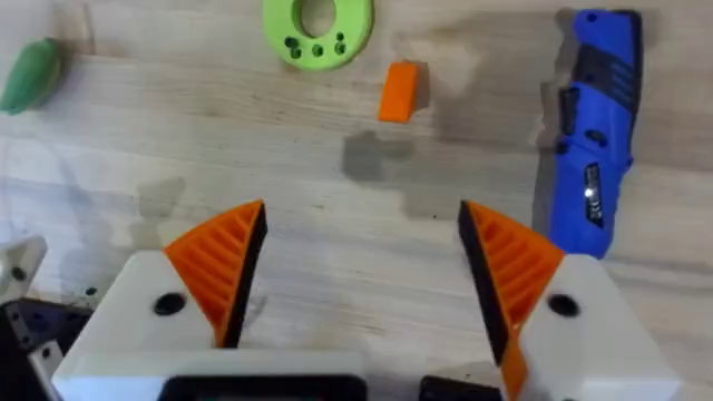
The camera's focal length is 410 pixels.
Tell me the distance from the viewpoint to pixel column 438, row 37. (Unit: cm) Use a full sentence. Looking through the camera, pixel column 438, row 37 is about 33.1 centimetres away.
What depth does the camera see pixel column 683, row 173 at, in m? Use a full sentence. Pixel column 683, row 173 appears at a camera distance of 0.328 metres.
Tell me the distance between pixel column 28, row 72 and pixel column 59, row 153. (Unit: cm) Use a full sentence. The vector from pixel column 28, row 72 to pixel column 59, row 153 has a length of 8.9 centimetres.
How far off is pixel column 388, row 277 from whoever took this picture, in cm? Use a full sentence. Pixel column 388, row 277 sits 40.1 centimetres from the camera.
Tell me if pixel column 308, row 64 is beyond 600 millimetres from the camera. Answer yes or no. No
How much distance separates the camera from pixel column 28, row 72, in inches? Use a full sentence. Measured from the camera, pixel column 28, row 72 is 14.5 inches away.
